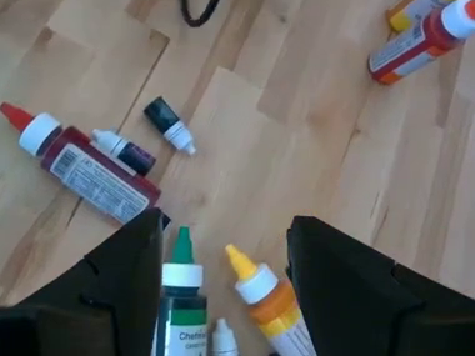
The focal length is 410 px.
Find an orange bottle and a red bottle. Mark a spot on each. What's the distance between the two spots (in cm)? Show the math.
Orange bottle: at (266, 291), depth ≈ 27.3 cm
Red bottle: at (121, 192), depth ≈ 25.8 cm
Offset in the image plane ≈ 11.7 cm
Depth offset = 27.3 - 25.8 = 1.5 cm
Distance = √(offset in the image plane² + depth offset²) = √(11.7² + 1.5²) = 11.8 cm
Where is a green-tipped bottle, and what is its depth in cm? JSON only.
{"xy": [180, 336], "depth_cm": 24.7}
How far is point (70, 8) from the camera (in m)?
0.32
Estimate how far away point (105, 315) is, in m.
0.06
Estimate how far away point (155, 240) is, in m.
0.09
